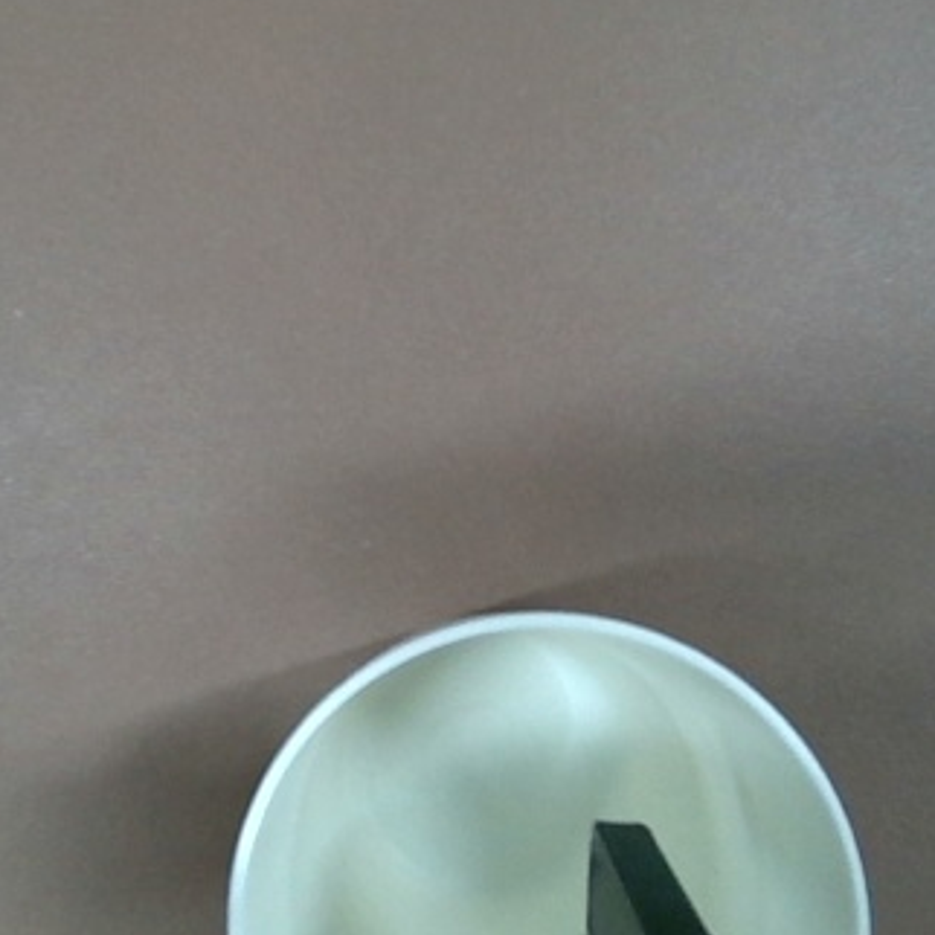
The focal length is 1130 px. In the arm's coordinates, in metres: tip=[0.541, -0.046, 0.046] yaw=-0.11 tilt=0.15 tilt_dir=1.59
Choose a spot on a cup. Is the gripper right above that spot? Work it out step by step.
Cup: pixel (550, 866)
Where the gripper would land: (258, 885)
Gap right in the image ≈ 0.051 m
Gap up in the image ≈ -0.013 m
Image right, in the arm's axes = (cos(yaw), sin(yaw)) = (cos(-0.11), sin(-0.11)) = (0.994, -0.110)
Image up, in the arm's axes = (-sin(yaw), cos(yaw)) = (0.110, 0.994)
Move = gap right · image right + gap up · image up = 0.051 · (0.994, -0.110) + (-0.013) · (0.110, 0.994) = (0.049, -0.019) m
Target = tip + move = (0.541, -0.046) + (0.049, -0.019) = (0.590, -0.065) m
Distance to move = √(0.049² + (-0.019)²) = 0.053 m
Lined up (within 0.02 m)? 0.053 ≥ 0.02, so no
